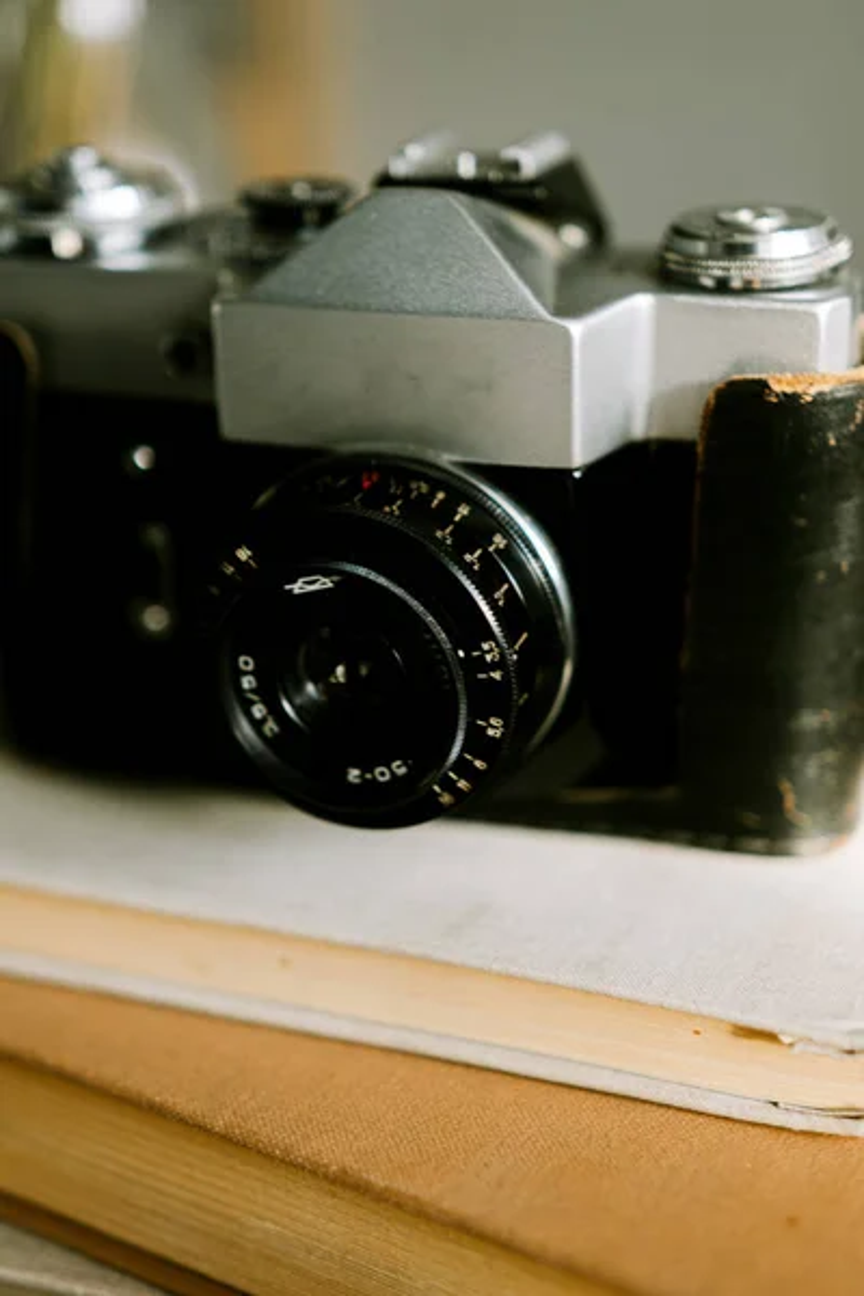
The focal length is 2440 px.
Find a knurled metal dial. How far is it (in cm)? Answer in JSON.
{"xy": [752, 247], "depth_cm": 33.3}
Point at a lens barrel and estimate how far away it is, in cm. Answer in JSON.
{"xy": [389, 636], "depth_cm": 33.5}
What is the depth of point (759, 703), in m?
0.348
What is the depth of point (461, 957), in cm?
33.1
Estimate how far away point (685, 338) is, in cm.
33.7
